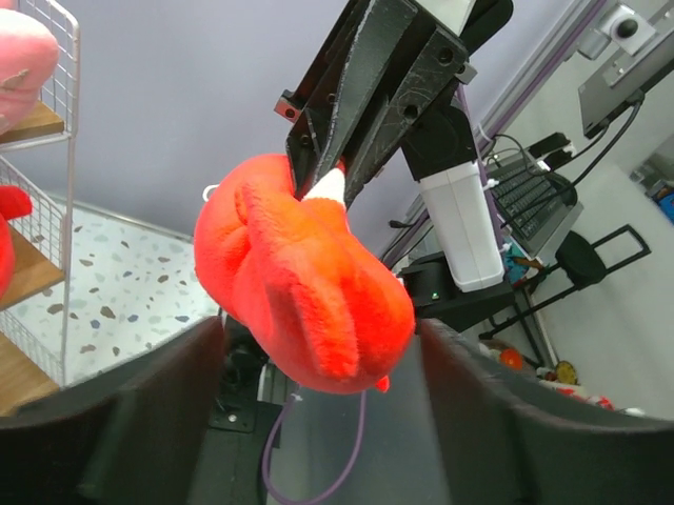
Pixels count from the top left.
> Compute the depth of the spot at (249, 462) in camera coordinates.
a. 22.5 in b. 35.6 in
a. 22.5 in
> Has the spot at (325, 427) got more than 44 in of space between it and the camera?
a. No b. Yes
a. No
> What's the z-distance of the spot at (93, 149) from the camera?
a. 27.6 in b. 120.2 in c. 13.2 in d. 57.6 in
a. 27.6 in
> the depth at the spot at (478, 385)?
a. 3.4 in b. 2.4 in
a. 3.4 in
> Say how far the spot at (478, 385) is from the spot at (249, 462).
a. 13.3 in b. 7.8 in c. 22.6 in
c. 22.6 in
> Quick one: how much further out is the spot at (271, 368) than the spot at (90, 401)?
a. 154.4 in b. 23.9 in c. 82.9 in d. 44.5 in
b. 23.9 in
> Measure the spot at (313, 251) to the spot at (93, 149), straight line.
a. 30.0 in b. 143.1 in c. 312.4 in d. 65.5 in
a. 30.0 in
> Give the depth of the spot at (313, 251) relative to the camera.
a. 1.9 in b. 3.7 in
b. 3.7 in
